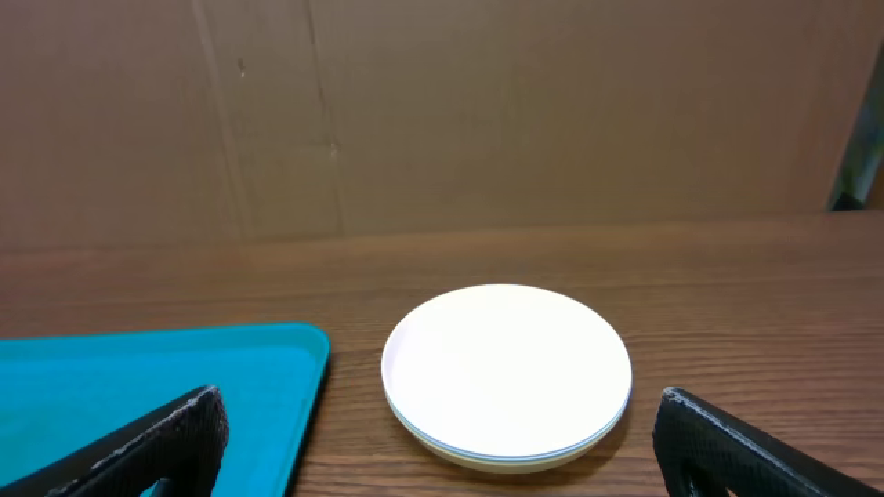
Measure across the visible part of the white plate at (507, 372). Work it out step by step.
Physical span ≈ 17.8 cm
Opposite edges: (381, 372), (630, 372)
Apparent span = 630 - 381 = 249 px
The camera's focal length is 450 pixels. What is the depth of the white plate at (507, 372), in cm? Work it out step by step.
Distance = focal length · physical span / apparent span = 450 · 17.8 / 249 = 32.2 cm
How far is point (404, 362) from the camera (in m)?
0.36
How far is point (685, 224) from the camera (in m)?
0.59
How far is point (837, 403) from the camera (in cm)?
31.1
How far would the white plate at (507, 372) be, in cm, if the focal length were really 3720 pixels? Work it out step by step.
Distance = focal length · physical span / apparent span = 3720 · 17.8 / 249 = 265.9 cm
